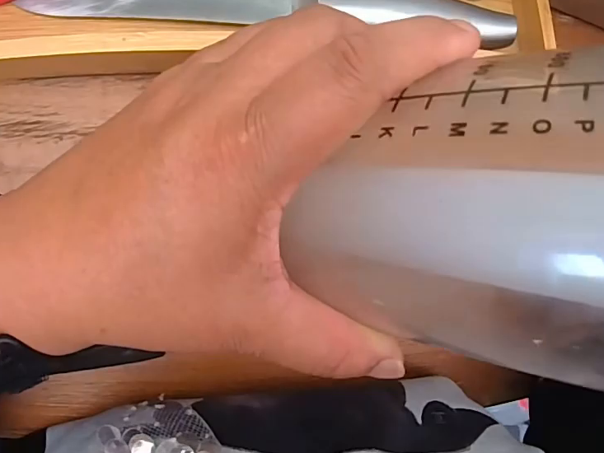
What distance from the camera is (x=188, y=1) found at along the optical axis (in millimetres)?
236

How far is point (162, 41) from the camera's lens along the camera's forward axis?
21.2 cm

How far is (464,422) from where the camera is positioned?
0.208m

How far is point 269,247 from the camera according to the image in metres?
0.139

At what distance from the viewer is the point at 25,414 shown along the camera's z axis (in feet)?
0.784

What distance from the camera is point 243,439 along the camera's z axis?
19.6cm

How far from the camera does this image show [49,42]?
0.670 ft

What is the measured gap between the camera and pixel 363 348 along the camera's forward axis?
5.67 inches
